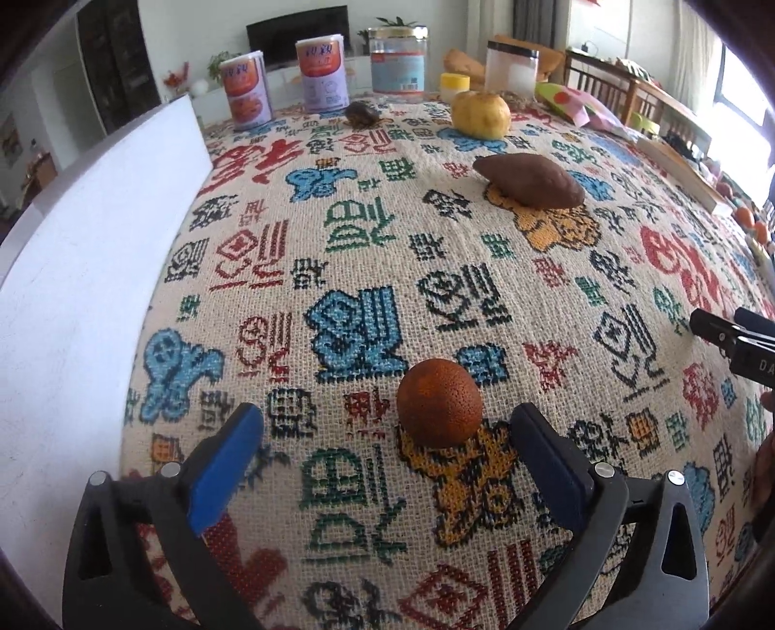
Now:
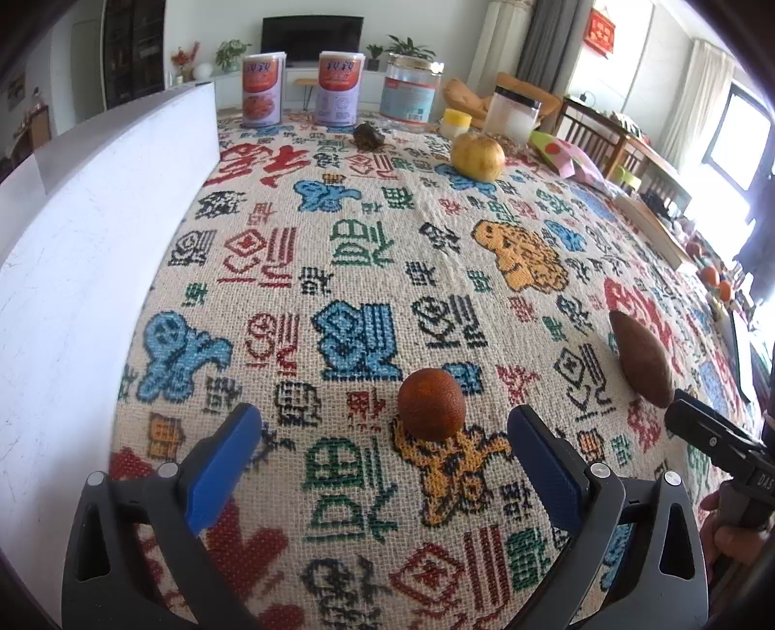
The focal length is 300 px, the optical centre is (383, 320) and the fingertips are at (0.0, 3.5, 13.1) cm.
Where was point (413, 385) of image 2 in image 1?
[411, 384]
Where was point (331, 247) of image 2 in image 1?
[325, 233]
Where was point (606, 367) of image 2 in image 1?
[655, 330]
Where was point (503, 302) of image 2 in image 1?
[527, 266]
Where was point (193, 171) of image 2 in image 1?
[182, 184]
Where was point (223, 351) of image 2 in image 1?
[215, 362]
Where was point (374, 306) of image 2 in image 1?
[374, 290]
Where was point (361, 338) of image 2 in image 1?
[360, 330]
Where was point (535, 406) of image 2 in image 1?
[575, 389]
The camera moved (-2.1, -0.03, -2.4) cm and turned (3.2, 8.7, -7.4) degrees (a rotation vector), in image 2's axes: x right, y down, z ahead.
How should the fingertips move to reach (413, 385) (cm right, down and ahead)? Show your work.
Match in image 1: (411, 384)
Lens distortion: small
Corrected for the turn = (411, 384) rotated by (-3.2, -8.7, 7.4) degrees = (356, 402)
Shift in x = 356 - 413 = -57 px
Pixels from centre = 356 - 383 = -27 px
Depth = (focal length * move right - pixels from centre * move ahead) / shift = (300 * (-2.1) - (-27) * (-2.4)) / (-57) = (-630 - 64.8) / (-57) = -694.8 / (-57) = 12.2 cm
Right of the camera = (x - centre x) * depth / focal length = (413 - 383) * 12.2 / 300 = 1.2 cm
Down from the camera = (y - centre y) * depth / focal length = (385 - 320) * 12.2 / 300 = 2.6 cm
From the fingertips = (right, down, depth) - fingertips = (1.2, 2.6, 12.2) - (0.0, 3.5, 13.1) = (1.2, -0.9, -0.9) cm
If I closed now, would that point be between the fingertips? yes
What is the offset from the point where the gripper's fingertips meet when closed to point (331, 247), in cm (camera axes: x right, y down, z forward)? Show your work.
Match in image 1: (325, 233)
Lens distortion: small
Corrected for the turn = (325, 233) rotated by (-3.2, -8.7, 7.4) degrees = (288, 238)
Shift in x = 288 - 331 = -43 px
Pixels from centre = 288 - 383 = -95 px
Depth = (focal length * move right - pixels from centre * move ahead) / shift = (300 * (-2.1) - (-95) * (-2.4)) / (-43) = (-630 - 228) / (-43) = -858 / (-43) = 20.0 cm
Right of the camera: about -3.6 cm
Down from the camera: about -5.0 cm
From the fingertips = (right, down, depth) - fingertips = (-3.6, -5.0, 20.0) - (0.0, 3.5, 13.1) = (-3.6, -8.5, 6.9) cm
If I closed now, would that point be between the fingertips? no
